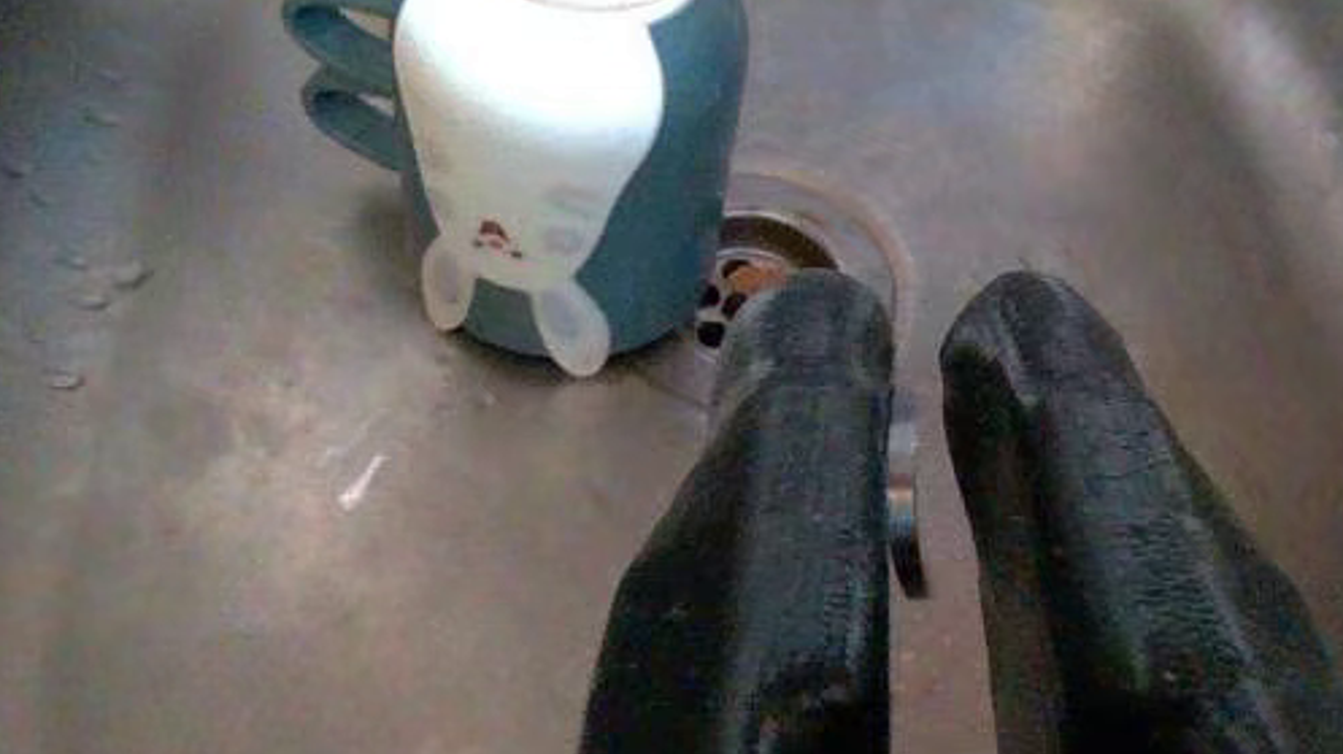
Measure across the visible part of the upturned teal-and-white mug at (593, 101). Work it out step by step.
True size ≈ 8.6 cm
Edge pixels: (412, 195), (748, 22)
Apparent size = sqrt((748 - 412)^2 + (195 - 22)^2) = 378 px
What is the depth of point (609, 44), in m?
0.214
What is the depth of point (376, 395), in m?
0.264
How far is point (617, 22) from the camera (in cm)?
21.4
